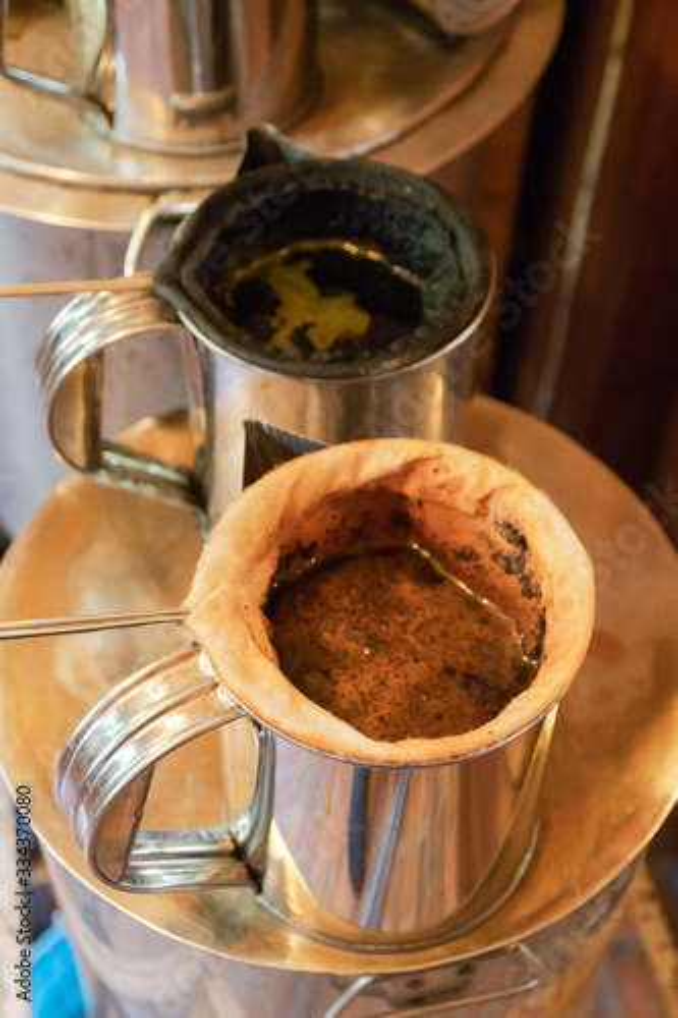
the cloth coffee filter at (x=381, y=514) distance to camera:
54 cm
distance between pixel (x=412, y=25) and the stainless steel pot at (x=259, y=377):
29 cm
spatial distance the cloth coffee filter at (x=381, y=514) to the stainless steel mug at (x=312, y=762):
9 cm
